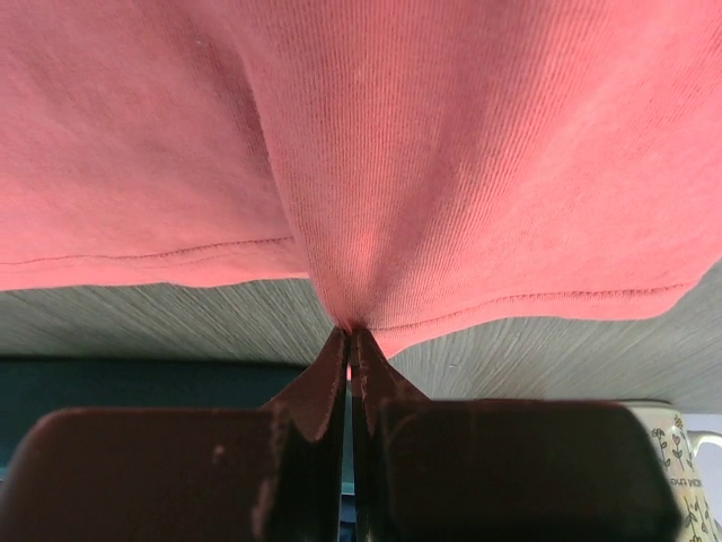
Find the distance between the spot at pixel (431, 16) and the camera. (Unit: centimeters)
The spot at pixel (431, 16) sits about 7.8 cm away.
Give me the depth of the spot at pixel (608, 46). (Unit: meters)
0.078 m, roughly.
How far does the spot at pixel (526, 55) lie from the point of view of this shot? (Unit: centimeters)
Roughly 7.9 cm from the viewpoint.
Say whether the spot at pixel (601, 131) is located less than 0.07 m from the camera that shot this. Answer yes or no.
no
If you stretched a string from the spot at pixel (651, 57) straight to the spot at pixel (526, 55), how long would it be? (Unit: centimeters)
Looks like 2.6 cm.
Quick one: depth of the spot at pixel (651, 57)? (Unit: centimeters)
8.4 cm, roughly.
